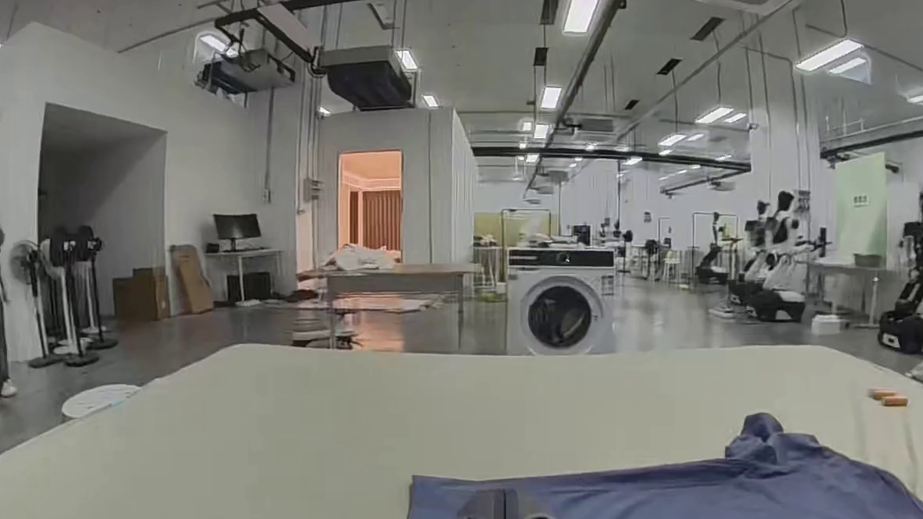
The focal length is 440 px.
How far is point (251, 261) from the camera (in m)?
6.220
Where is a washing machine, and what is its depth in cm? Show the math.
Pixel: (559, 289)
Edge pixels: (507, 300), (614, 300)
Span in the image = 614 - 507 = 107 px
Real span ≈ 59.4 cm
Depth = focal length · real span / span in the image = 440 · 59.4 / 107 = 244.3 cm
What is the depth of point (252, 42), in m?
5.179
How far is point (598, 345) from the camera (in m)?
2.443
